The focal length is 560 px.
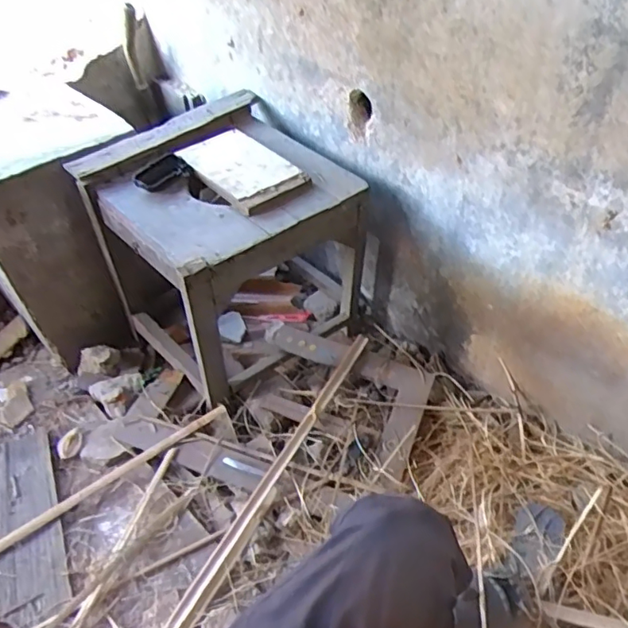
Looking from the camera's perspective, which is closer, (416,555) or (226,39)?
(416,555)

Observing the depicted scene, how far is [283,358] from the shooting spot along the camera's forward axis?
132.7 cm

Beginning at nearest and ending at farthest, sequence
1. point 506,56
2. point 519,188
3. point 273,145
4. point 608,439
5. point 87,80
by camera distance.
1. point 506,56
2. point 519,188
3. point 608,439
4. point 273,145
5. point 87,80

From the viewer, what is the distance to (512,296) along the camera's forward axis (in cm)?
105.8

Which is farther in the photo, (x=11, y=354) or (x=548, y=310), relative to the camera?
(x=11, y=354)

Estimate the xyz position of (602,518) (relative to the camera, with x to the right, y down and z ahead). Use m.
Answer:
(0.526, 0.372, 0.971)

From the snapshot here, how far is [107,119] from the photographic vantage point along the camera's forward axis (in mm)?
1267

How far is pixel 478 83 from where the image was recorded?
0.89 metres

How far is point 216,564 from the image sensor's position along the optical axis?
988mm

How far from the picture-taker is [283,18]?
1.18 m

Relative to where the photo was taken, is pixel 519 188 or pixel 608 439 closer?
pixel 519 188

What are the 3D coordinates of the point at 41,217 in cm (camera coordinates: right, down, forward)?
(-55.5, -19.6, 118.6)

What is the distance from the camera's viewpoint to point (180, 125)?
124.6 cm

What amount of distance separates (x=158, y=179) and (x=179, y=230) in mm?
150

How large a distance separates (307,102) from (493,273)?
568 mm

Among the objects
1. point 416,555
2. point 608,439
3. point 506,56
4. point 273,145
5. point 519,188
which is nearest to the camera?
point 416,555

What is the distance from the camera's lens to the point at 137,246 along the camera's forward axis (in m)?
1.10

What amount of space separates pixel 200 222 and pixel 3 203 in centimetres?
40.4

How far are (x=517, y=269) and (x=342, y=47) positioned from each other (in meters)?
0.53

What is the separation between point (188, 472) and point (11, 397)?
0.48 metres

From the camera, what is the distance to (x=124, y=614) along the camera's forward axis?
950 mm

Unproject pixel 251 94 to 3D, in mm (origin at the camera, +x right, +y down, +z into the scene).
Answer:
(-145, -513, 1355)

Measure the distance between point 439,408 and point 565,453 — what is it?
0.891ft
